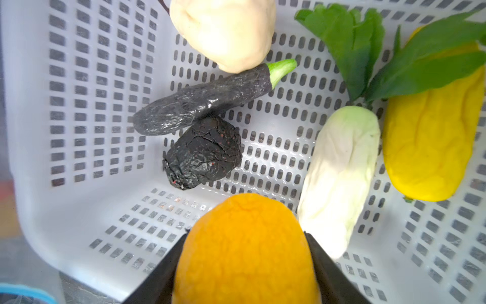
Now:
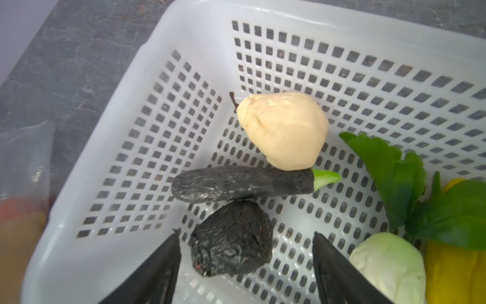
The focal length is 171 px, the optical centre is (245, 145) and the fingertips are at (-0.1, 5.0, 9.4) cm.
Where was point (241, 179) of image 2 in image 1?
[198, 96]
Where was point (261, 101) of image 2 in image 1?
out of view
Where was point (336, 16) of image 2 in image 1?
out of view
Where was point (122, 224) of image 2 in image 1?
[98, 169]
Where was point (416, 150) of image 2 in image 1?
[377, 7]
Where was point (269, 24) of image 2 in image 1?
out of view
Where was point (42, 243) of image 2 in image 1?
[19, 198]
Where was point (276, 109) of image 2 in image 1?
out of view
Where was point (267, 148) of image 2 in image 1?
[207, 48]
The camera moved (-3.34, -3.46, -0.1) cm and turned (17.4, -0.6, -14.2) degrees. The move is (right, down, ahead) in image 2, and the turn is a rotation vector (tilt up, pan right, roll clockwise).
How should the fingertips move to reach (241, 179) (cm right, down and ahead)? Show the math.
Match in image 1: (198, 96)
Lens distortion: small, but non-square pixels can throw off triangulation
Depth: about 17.1 cm
Right of the camera: about -0.4 cm
Down from the camera: about 3.2 cm
Offset = (right, down, depth) - fingertips = (-0.4, 3.2, 17.1) - (-0.1, 5.0, 9.4) = (-0.3, -1.8, 7.7) cm
Between the fingers? no
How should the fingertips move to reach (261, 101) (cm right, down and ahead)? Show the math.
Match in image 1: out of view, so can't triangulate
Depth: about 14.8 cm
Right of the camera: about 1.3 cm
Down from the camera: about -3.6 cm
Offset = (right, down, depth) - fingertips = (1.3, -3.6, 14.8) - (-0.1, 5.0, 9.4) = (1.4, -8.6, 5.4) cm
Between the fingers? no
